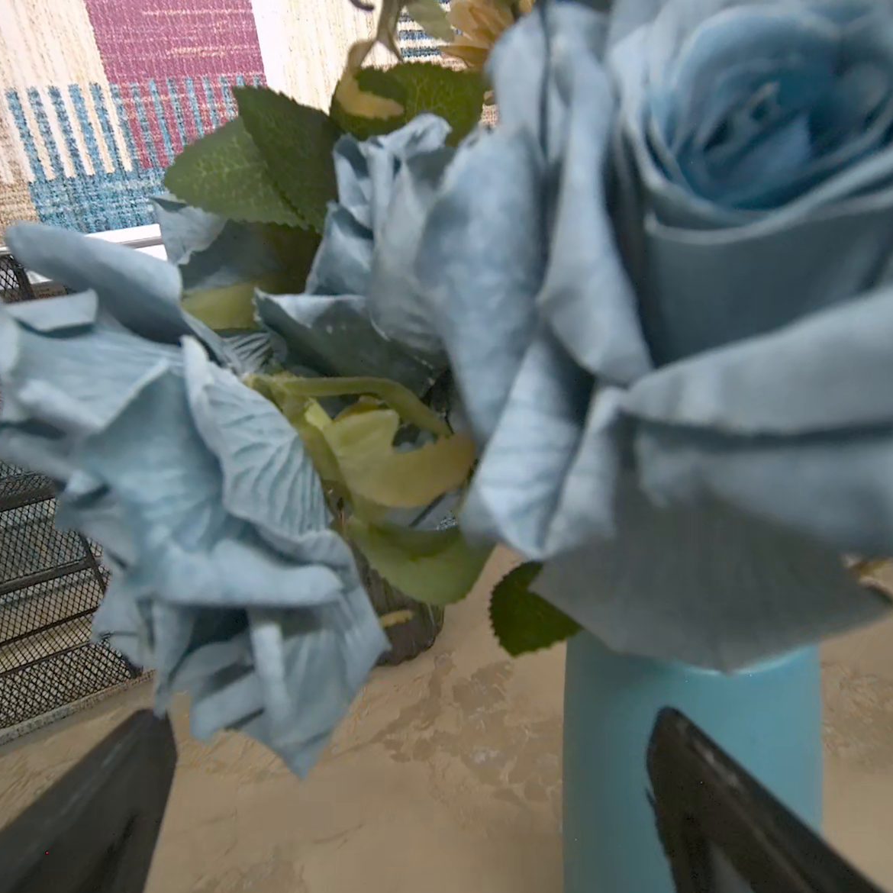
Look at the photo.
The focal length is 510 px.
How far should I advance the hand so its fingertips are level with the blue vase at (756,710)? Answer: 3.3 cm
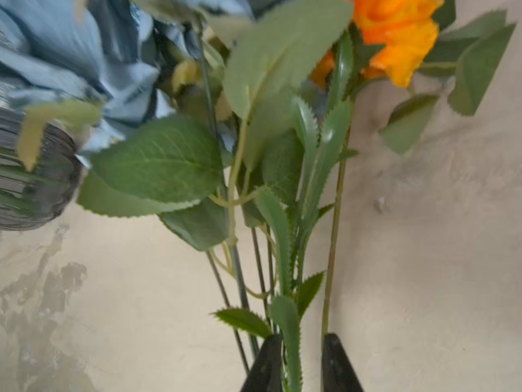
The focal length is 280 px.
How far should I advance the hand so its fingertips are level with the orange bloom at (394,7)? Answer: 7.7 cm
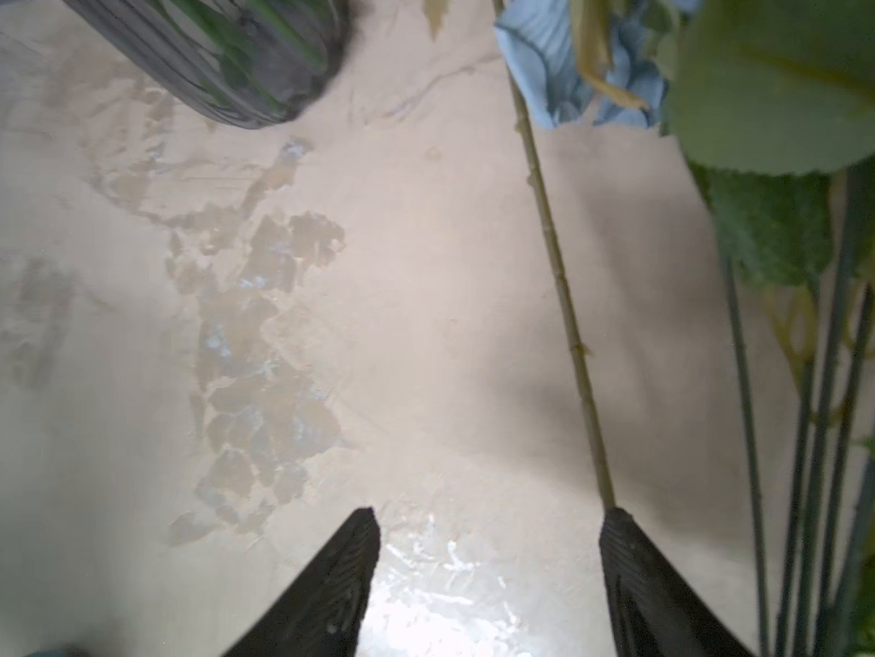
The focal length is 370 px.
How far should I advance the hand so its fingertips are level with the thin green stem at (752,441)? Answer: 2.7 cm
